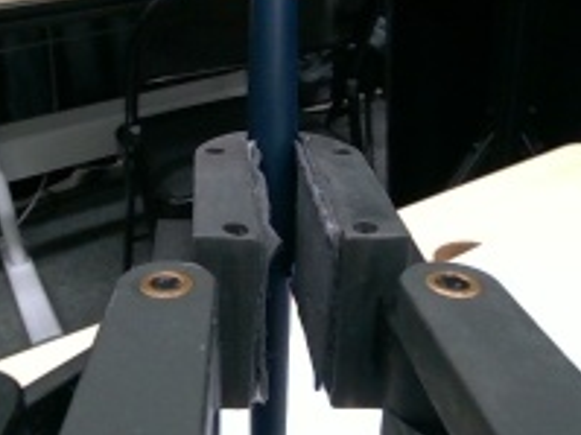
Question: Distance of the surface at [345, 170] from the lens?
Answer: Somewhere near 10 centimeters.

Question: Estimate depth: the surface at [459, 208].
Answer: It's 51 centimeters away.

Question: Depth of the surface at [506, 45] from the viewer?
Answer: 132 centimeters or so.

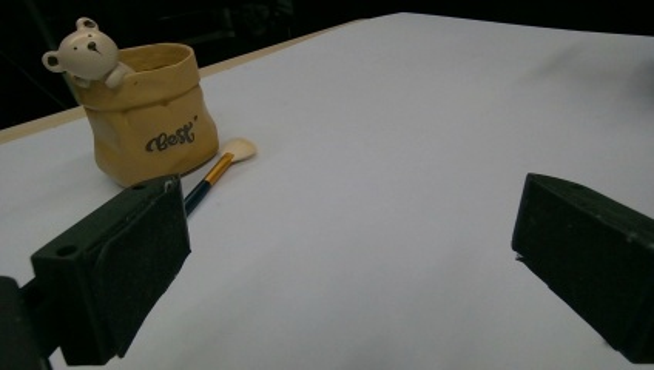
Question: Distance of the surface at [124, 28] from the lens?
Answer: Somewhere near 162 centimeters.

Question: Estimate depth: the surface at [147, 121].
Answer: It's 21 centimeters away.

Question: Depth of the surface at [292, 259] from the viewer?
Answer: 17 centimeters or so.

